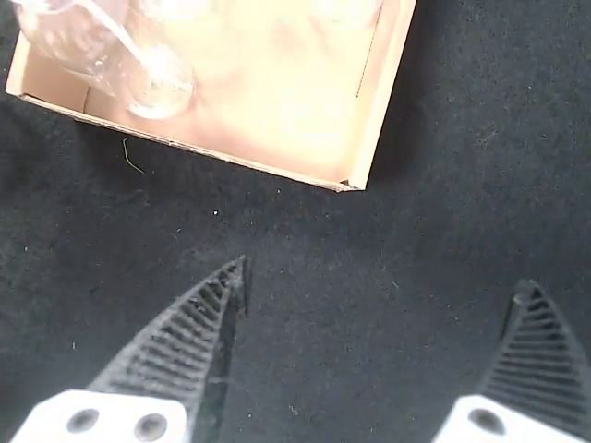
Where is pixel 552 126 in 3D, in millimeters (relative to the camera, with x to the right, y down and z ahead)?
(143, -49, 230)

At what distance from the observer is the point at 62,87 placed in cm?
20.2

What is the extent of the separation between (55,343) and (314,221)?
15.8 centimetres

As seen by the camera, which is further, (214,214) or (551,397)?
(214,214)

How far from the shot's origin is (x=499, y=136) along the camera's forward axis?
23.0 centimetres

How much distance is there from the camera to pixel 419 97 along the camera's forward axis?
0.229 meters

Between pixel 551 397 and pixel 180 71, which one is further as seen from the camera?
pixel 180 71

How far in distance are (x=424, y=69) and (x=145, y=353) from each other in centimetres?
20.5

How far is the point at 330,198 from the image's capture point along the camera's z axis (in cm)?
23.0

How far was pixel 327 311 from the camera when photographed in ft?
0.762

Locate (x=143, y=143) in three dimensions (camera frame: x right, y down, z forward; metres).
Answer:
(-0.080, -0.040, 0.229)

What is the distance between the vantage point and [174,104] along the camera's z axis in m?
0.227

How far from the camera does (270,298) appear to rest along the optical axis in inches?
9.14

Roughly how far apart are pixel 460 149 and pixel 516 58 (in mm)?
57

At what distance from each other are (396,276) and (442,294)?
27 mm

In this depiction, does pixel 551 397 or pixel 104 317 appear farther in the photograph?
pixel 104 317

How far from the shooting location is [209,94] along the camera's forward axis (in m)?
0.227

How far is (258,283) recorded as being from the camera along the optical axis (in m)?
0.232

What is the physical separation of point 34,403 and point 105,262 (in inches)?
3.54

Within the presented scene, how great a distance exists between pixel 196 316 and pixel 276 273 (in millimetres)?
134

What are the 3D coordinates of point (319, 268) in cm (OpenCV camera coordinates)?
(1.6, 2.8, 23.2)
